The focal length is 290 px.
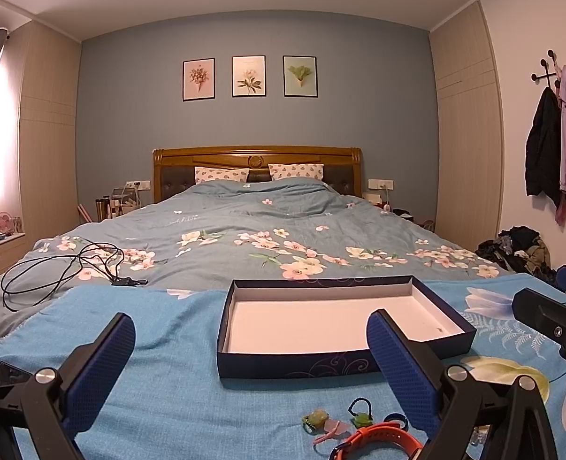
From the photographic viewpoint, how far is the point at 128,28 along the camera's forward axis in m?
2.068

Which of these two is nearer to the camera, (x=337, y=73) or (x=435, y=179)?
(x=337, y=73)

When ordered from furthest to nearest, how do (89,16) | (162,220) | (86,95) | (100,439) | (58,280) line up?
(86,95) > (89,16) > (162,220) > (58,280) > (100,439)

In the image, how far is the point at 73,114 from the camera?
217.5 cm

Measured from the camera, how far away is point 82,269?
0.708m

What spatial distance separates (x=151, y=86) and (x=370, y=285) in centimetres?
264.4

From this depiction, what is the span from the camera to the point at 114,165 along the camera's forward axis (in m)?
2.377

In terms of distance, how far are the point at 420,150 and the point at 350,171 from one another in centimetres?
79.3

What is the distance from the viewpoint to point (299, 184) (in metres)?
2.124

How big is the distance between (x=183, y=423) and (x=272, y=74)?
258.7 centimetres

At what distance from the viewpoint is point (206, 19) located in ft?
6.952

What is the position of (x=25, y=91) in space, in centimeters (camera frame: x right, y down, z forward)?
(-205.4, -116.1, 143.0)

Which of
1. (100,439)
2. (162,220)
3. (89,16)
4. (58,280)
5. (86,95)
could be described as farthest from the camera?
(86,95)

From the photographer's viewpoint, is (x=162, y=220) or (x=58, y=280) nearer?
(x=58, y=280)

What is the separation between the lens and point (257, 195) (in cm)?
200.4

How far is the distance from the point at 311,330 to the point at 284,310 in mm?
63

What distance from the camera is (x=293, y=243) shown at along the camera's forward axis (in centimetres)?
98.8

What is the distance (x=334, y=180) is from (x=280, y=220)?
1.151 m

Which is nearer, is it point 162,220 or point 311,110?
point 162,220

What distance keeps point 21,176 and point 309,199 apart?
7.538 ft

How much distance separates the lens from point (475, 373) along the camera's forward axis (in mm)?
239

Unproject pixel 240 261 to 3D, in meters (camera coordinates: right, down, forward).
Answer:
(-0.103, 0.077, 0.699)

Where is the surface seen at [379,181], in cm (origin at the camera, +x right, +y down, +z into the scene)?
(89.4, -43.6, 252.6)
